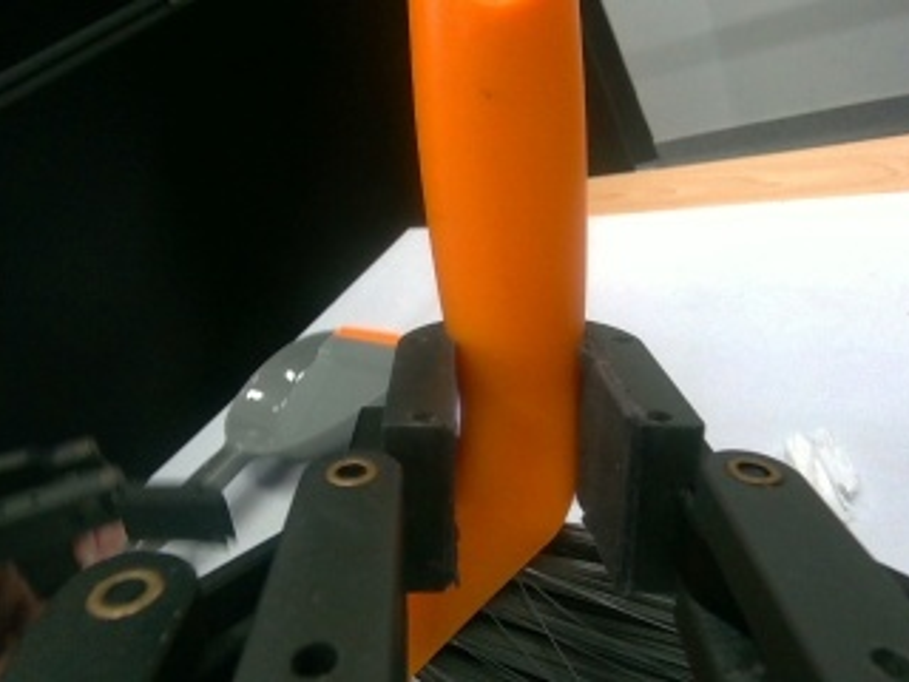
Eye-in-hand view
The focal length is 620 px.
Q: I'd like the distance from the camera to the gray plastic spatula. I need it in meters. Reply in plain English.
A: Close to 0.503m.
